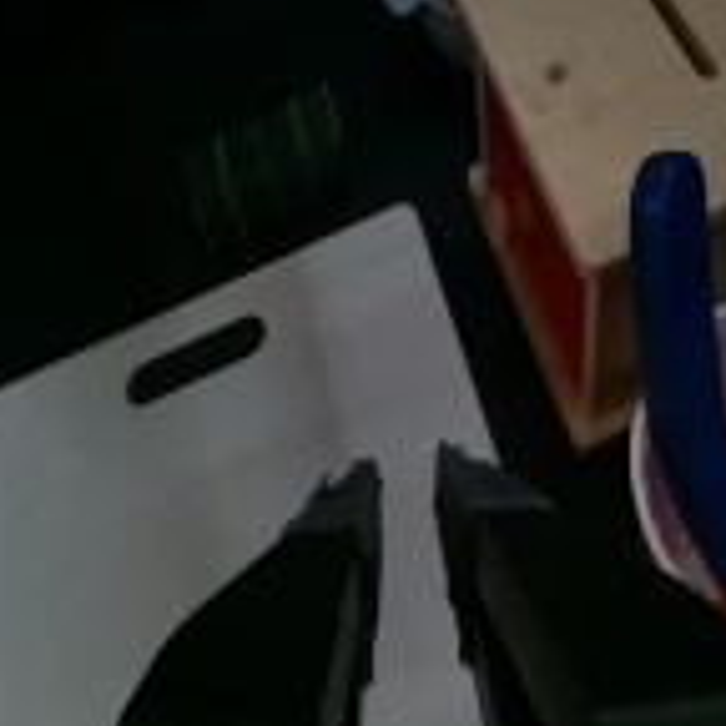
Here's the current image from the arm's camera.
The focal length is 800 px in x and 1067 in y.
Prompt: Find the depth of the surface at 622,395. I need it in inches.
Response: 14.1 in

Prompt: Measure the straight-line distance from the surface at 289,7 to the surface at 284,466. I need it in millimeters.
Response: 292 mm

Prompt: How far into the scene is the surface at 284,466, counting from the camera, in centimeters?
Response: 40.3 cm

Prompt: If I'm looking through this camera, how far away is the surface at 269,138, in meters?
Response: 0.463 m

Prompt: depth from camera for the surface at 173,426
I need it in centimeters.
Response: 42.8 cm

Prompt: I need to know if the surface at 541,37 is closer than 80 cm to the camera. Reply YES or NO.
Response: YES

